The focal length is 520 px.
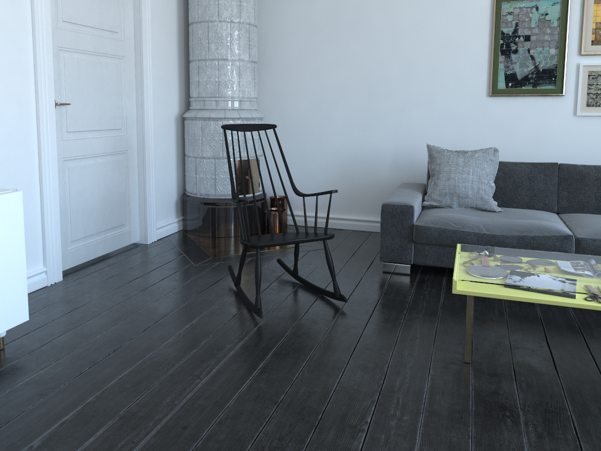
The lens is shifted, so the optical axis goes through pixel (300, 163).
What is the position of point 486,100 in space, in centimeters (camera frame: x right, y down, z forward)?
(154, -52, 427)

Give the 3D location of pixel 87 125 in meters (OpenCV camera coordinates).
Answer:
(-1.48, -0.26, 3.59)

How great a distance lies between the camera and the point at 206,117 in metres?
4.33

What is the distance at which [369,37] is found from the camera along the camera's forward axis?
453 cm

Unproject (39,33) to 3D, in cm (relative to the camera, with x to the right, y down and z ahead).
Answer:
(-155, -78, 307)

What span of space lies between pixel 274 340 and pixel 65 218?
179 cm

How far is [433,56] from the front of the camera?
4372 mm

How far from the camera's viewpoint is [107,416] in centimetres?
188

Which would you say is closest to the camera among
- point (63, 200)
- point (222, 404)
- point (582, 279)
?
point (222, 404)

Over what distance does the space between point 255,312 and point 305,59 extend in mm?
2672

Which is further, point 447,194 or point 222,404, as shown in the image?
point 447,194

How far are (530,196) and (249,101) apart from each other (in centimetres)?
239

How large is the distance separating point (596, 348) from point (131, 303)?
2409 millimetres

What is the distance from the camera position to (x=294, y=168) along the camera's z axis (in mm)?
4874

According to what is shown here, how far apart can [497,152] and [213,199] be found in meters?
2.31

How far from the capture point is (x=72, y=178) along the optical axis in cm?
348

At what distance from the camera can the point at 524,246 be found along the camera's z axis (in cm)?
318

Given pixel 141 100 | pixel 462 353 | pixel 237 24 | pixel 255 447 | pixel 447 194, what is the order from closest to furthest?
pixel 255 447 → pixel 462 353 → pixel 447 194 → pixel 141 100 → pixel 237 24

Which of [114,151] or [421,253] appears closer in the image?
[421,253]

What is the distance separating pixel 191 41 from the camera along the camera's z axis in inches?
176

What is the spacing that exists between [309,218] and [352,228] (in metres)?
0.42

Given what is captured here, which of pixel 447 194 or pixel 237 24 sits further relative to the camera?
pixel 237 24

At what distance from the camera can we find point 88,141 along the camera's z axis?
3.61 m
